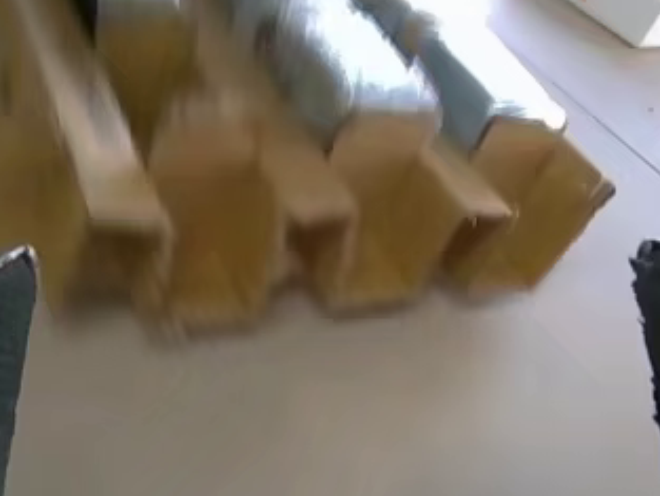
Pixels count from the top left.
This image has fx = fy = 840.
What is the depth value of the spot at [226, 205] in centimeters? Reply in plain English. That's 19.6 cm.
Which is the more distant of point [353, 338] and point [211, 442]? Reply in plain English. It would be point [353, 338].
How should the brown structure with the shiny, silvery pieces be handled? It should be grasped gently and kept level so that the silvery pieces are not dislodged.
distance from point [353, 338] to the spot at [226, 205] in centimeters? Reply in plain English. I'd say 4.6 cm.
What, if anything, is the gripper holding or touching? The gripper does not appear to be holding or touching anything.
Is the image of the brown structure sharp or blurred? Blurred, especially towards the left
